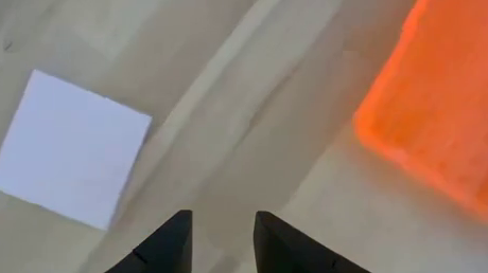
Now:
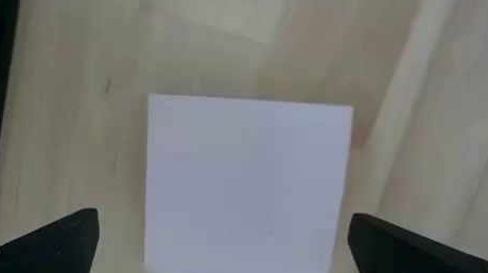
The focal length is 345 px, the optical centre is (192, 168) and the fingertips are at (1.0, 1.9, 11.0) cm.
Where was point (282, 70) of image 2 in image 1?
[116, 80]
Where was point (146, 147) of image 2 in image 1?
[18, 102]
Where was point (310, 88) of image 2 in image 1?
[127, 94]
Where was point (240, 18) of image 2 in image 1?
[101, 42]
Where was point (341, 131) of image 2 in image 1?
[139, 130]
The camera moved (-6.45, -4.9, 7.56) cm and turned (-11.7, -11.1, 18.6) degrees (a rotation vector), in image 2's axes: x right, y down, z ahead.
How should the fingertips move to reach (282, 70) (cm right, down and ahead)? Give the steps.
In image 1: (116, 80)
Lens distortion: small
Corrected for the turn = (116, 80) rotated by (11.7, 11.1, -18.6) degrees = (144, 25)
Disparity in x = 144 - 282 = -138 px
Pixels from centre = 144 - 192 = -48 px
Depth = (focal length * move right - pixels from centre * move ahead) / disparity = (345 * (-6.45) - (-48) * 7.56) / (-138) = (-2225.25 - (-362.88)) / (-138) = -1862.37 / (-138) = 13.5 cm
Right of the camera = (x - centre x) * depth / focal length = (282 - 192) * 13.5 / 345 = 3.5 cm
Down from the camera = (y - centre y) * depth / focal length = (70 - 168) * 13.5 / 345 = -3.8 cm
From the fingertips = (right, down, depth) - fingertips = (3.5, -3.8, 13.5) - (1.0, 1.9, 11.0) = (2.5, -5.7, 2.5) cm
Would closing now pinch that exact spot? no
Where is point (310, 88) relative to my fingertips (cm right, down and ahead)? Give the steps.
In image 1: (127, 94)
Lens distortion: small
Corrected for the turn = (127, 94) rotated by (11.7, 11.1, -18.6) degrees = (159, 35)
Disparity in x = 159 - 310 = -151 px
Pixels from centre = 159 - 192 = -33 px
Depth = (focal length * move right - pixels from centre * move ahead) / disparity = (345 * (-6.45) - (-33) * 7.56) / (-151) = (-2225.25 - (-249.48)) / (-151) = -1975.77 / (-151) = 13.1 cm
Right of the camera = (x - centre x) * depth / focal length = (310 - 192) * 13.1 / 345 = 4.5 cm
Down from the camera = (y - centre y) * depth / focal length = (88 - 168) * 13.1 / 345 = -3.0 cm
From the fingertips = (right, down, depth) - fingertips = (4.5, -3.0, 13.1) - (1.0, 1.9, 11.0) = (3.5, -4.9, 2.1) cm
Would closing now pinch that exact spot? no
